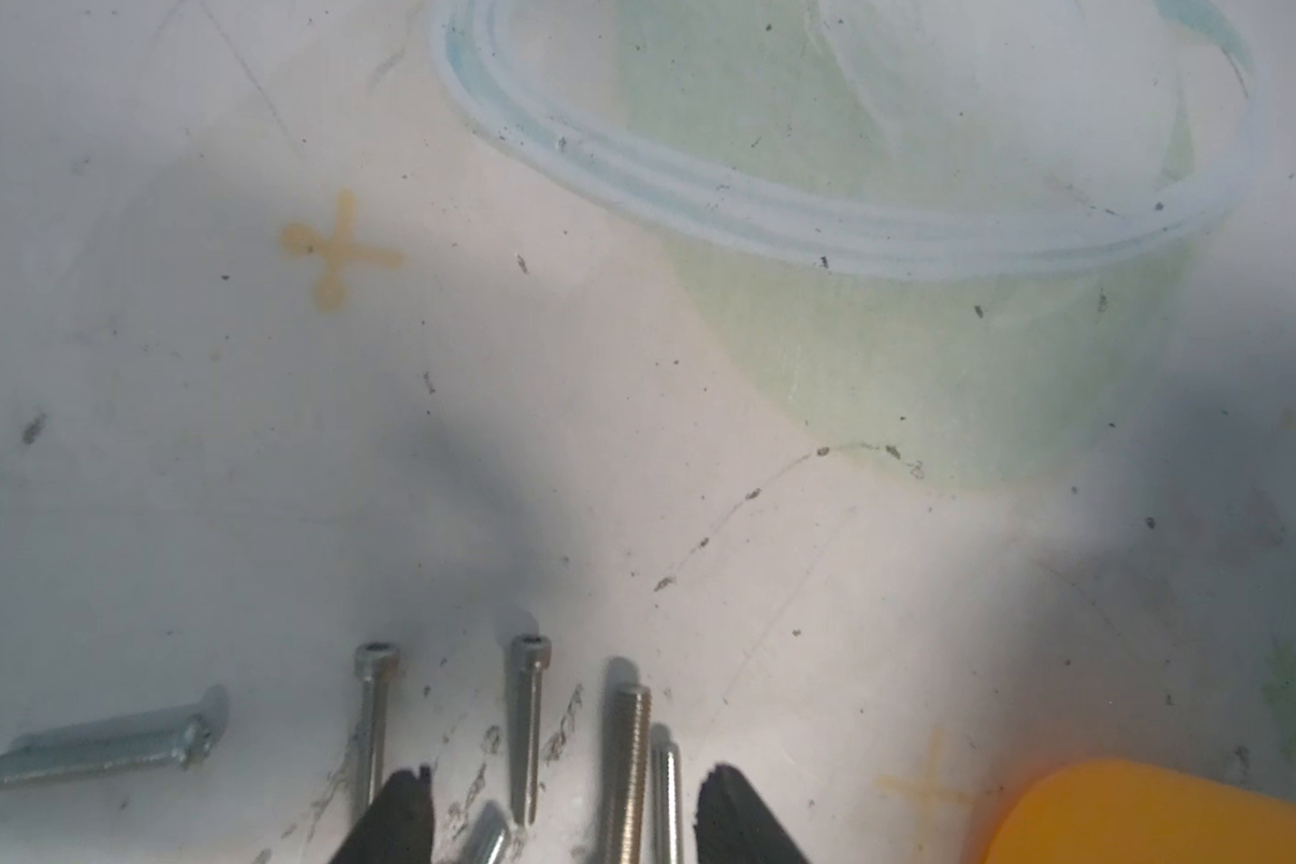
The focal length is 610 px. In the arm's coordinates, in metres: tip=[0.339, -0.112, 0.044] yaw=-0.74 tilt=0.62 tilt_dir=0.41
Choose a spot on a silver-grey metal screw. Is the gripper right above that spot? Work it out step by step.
Silver-grey metal screw: pixel (531, 648)
Spot straight below the gripper: (517, 703)
Gap right in the picture: about 0.003 m
Gap up in the picture: about 0.010 m
Picture right, in the arm's axes = (cos(yaw), sin(yaw)) = (cos(-0.74), sin(-0.74)) = (0.738, -0.674)
Picture up, in the arm's axes = (-sin(yaw), cos(yaw)) = (0.674, 0.738)
Move = gap right * picture right + gap up * picture up = 0.003 * (0.738, -0.674) + 0.010 * (0.674, 0.738) = (0.009, 0.005) m
Goal = tip + move = (0.339, -0.112) + (0.009, 0.005) = (0.348, -0.107) m
Distance to move = sqrt(0.009^2 + 0.005^2) = 0.010 m
Lined up (within 0.02 m)? 0.010 < 0.02, so yes
